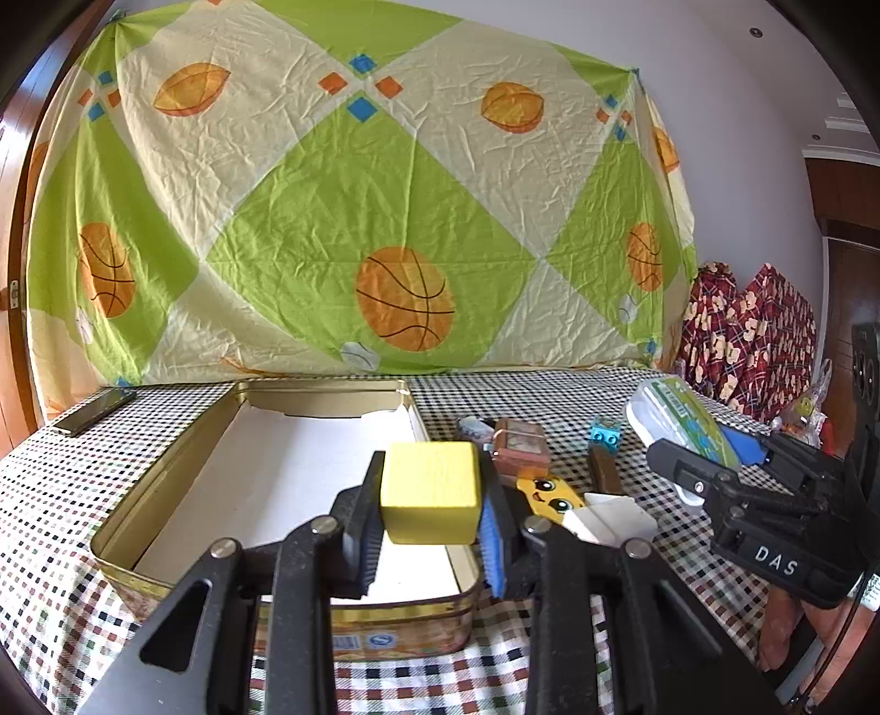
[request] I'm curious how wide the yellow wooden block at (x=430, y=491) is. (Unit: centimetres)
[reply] about 3.0 centimetres
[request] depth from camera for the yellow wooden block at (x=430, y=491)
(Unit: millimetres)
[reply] about 92 millimetres
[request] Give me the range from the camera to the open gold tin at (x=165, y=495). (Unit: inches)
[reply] about 6.7 inches
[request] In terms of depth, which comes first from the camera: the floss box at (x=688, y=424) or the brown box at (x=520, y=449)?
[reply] the floss box
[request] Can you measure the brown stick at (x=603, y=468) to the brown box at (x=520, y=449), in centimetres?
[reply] about 8.8 centimetres
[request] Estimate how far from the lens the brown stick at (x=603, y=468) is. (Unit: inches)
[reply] about 9.9 inches
